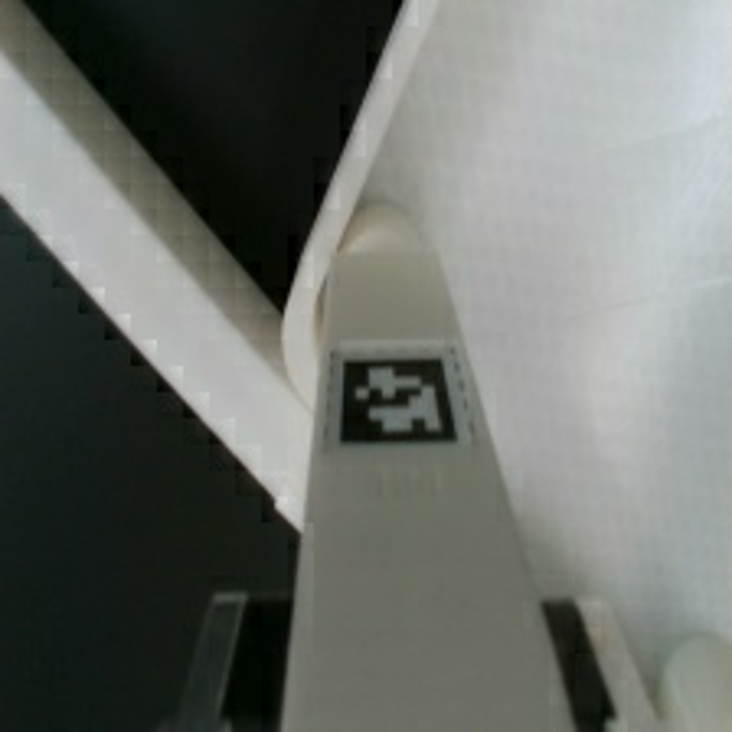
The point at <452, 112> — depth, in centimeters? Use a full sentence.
Measured from the camera, the point at <452, 112> is 16.9 cm away.

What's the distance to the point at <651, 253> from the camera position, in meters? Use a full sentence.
The point at <651, 253> is at a depth of 0.178 m.

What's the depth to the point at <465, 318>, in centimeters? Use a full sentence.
The point at <465, 318> has a depth from the camera of 18.3 cm.

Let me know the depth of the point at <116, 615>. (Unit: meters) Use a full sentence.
The estimated depth of the point at <116, 615> from the camera is 0.206 m.

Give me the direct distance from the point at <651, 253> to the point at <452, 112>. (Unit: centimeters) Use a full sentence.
The distance from the point at <651, 253> to the point at <452, 112> is 7.5 cm.

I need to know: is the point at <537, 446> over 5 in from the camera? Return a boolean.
true

